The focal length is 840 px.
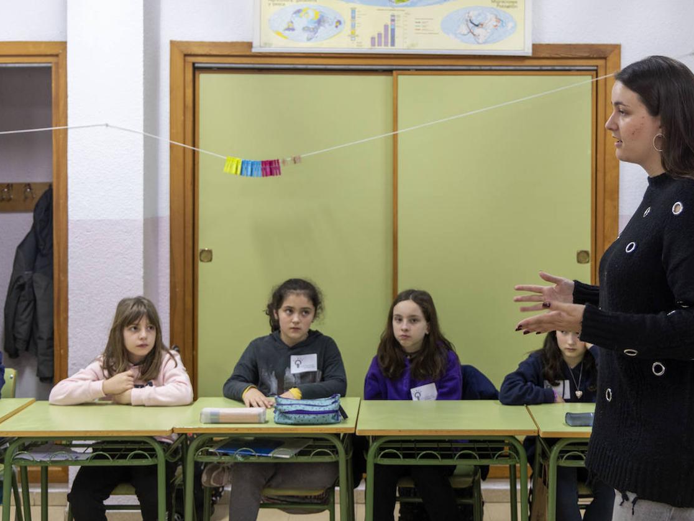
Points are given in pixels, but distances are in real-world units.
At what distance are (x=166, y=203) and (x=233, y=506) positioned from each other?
1.73m

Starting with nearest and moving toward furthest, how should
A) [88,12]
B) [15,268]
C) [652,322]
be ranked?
[652,322]
[88,12]
[15,268]

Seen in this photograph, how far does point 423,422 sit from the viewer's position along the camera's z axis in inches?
111

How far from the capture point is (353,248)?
4246mm

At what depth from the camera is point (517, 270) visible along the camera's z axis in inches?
165

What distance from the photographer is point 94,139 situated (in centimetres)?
397

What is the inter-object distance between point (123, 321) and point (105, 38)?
1444 mm

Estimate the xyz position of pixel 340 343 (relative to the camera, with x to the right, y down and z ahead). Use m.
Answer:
(-0.03, 0.42, 4.26)

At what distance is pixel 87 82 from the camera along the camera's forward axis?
13.0 feet

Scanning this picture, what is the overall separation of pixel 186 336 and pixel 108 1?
65.1 inches

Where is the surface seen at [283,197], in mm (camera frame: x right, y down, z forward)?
(-320, -319, 4219)

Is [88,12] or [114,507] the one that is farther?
[88,12]

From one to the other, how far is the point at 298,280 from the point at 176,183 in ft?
3.25

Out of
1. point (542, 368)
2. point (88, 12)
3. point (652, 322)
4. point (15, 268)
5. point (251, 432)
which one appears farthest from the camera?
point (15, 268)

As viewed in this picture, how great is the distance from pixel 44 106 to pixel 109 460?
2.89m

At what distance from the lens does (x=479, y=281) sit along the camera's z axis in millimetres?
4210

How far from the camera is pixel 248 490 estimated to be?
298cm

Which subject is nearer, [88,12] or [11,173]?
[88,12]

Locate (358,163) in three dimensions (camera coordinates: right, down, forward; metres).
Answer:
(0.06, -0.49, 4.24)

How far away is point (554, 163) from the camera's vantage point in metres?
4.19

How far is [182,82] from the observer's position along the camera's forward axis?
416cm

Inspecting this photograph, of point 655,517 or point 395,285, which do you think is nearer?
point 655,517

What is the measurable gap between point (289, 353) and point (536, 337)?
4.66ft
